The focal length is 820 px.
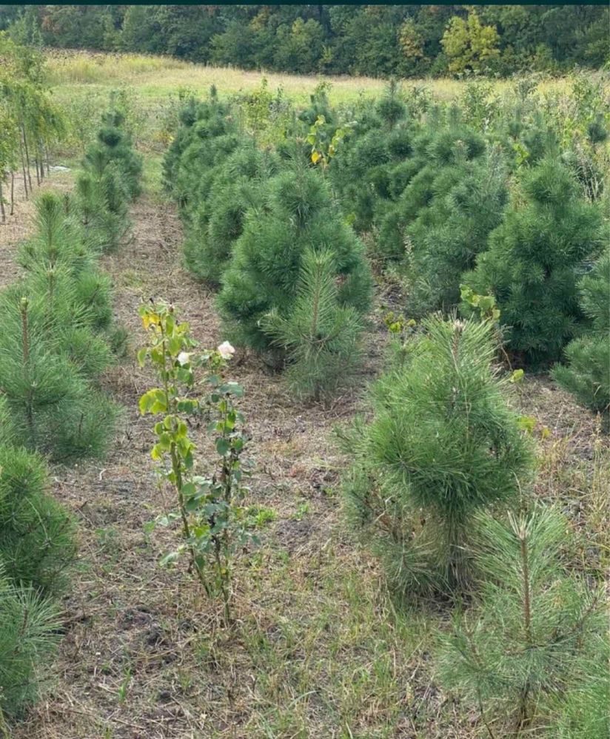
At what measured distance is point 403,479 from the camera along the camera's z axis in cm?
260

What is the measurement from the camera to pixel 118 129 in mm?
10219

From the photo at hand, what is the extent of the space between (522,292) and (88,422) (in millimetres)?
2705

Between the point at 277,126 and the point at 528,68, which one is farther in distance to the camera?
the point at 528,68

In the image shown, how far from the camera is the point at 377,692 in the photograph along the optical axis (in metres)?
2.47

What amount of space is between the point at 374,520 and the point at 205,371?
2530mm

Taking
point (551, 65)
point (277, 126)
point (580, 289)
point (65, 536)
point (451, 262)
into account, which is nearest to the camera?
point (65, 536)

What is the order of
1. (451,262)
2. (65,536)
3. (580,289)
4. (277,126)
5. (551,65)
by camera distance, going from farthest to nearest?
1. (551,65)
2. (277,126)
3. (451,262)
4. (580,289)
5. (65,536)

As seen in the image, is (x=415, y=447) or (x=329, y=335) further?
(x=329, y=335)

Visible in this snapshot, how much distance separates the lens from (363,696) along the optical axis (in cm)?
247

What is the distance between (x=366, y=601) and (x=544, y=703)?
800mm

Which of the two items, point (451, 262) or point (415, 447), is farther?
point (451, 262)

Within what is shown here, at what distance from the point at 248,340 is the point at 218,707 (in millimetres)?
2869

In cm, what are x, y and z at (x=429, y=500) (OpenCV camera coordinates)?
(41, 43, 268)

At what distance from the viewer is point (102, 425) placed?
3.36 metres

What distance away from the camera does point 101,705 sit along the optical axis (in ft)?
8.03

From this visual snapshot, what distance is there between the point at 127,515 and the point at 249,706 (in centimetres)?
125

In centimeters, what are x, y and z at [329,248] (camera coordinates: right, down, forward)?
(14, -71, 477)

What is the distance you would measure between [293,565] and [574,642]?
1267 millimetres

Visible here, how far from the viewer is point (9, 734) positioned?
2234 mm

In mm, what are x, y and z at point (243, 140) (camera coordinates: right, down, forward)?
(-557, -2095, 7453)

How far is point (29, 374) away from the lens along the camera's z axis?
115 inches

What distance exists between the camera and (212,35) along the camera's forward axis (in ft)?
118
